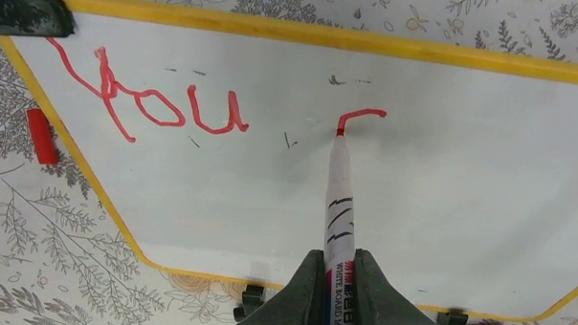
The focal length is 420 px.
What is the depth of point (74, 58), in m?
0.157
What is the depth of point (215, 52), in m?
0.148
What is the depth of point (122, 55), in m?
0.153
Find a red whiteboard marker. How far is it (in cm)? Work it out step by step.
Location: (52, 156)
Opposite edges: (33, 109), (49, 164)
Span in the image = √((49 − 33)² + (164 − 109)²) = 57 px
Physical span ≈ 4.2 cm
Distance from the camera = focal length × physical span ÷ span in the image = 420 × 4.2 ÷ 57 = 30.9 cm
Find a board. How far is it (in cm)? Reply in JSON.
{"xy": [527, 168], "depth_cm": 18.0}
